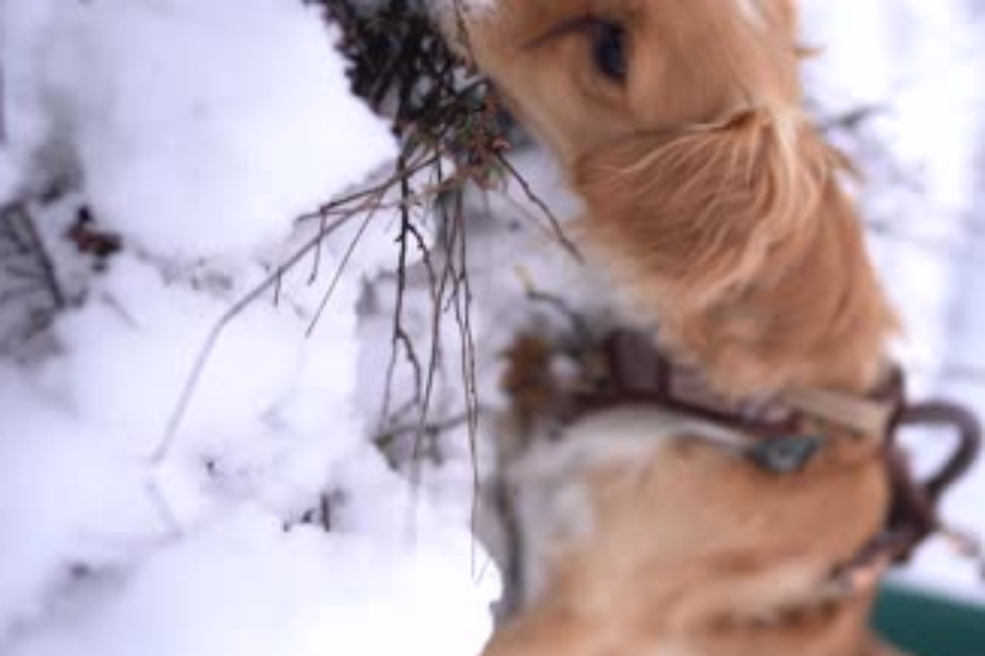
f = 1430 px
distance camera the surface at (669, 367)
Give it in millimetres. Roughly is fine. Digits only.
608

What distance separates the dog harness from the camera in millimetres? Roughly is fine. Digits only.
609

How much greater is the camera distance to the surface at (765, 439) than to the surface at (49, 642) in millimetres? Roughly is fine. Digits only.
250

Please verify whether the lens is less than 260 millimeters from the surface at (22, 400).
No.

